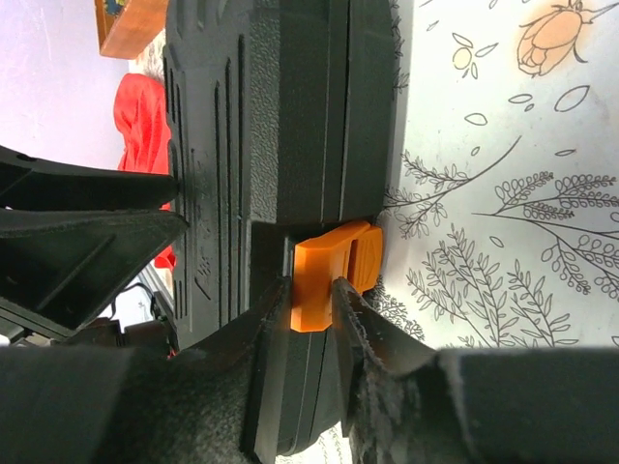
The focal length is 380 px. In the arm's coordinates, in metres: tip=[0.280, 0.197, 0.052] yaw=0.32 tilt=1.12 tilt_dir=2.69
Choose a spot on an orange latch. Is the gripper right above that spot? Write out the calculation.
Orange latch: pixel (349, 251)
Spot straight below the gripper: (364, 272)
Error right in the image ≈ 0.004 m
Error up in the image ≈ 0.011 m
Image right, in the arm's axes = (cos(yaw), sin(yaw)) = (cos(0.32), sin(0.32)) = (0.949, 0.315)
Image up, in the arm's axes = (-sin(yaw), cos(yaw)) = (-0.315, 0.949)
Move = error right × image right + error up × image up = 0.004 × (0.949, 0.315) + 0.011 × (-0.315, 0.949) = (0.000, 0.012) m
New position = tip + move = (0.280, 0.197) + (0.000, 0.012) = (0.280, 0.209) m
Distance to move = √(0.000² + 0.012²) = 0.012 m
Lined up (within 0.02 m)? 0.012 < 0.02, so yes
